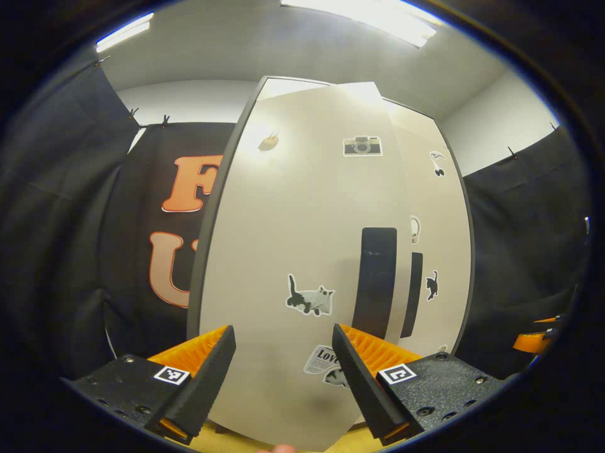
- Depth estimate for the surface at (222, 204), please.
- 0.281m
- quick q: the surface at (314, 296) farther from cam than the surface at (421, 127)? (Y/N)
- N
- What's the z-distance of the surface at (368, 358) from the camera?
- 0.089m
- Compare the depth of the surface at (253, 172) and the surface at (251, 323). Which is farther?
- The surface at (253, 172)
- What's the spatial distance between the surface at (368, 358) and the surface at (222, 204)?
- 0.278m
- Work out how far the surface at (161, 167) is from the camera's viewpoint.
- 0.739m
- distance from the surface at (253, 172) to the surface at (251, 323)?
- 0.246m
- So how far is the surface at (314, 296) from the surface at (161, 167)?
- 0.937m
